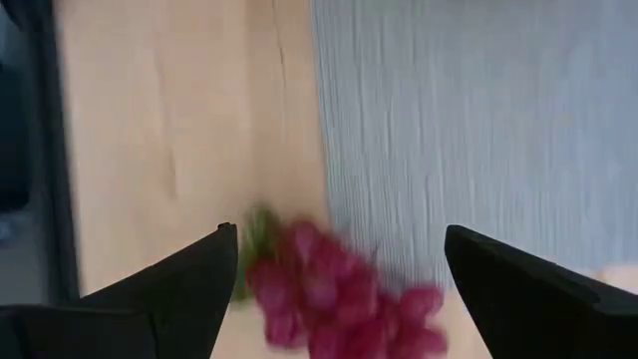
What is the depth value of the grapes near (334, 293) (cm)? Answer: approx. 17.0 cm
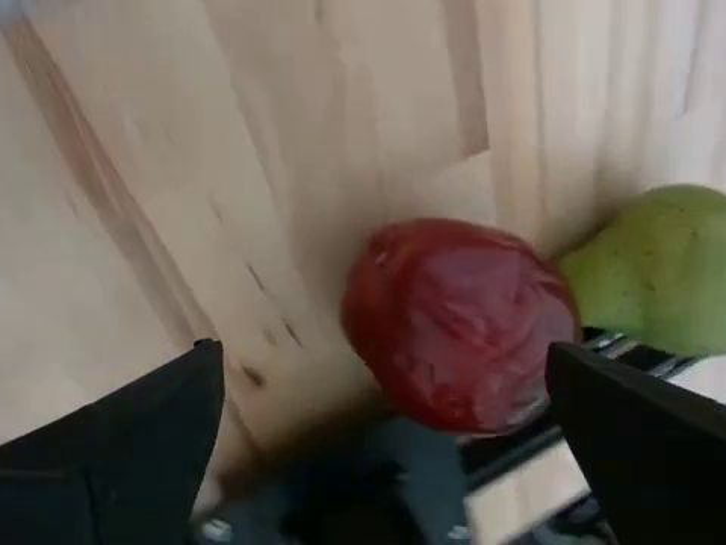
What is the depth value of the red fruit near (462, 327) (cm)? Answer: approx. 15.9 cm
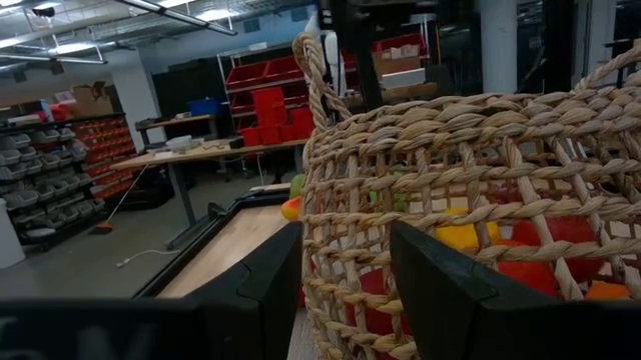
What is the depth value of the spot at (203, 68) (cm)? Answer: approx. 469.6 cm
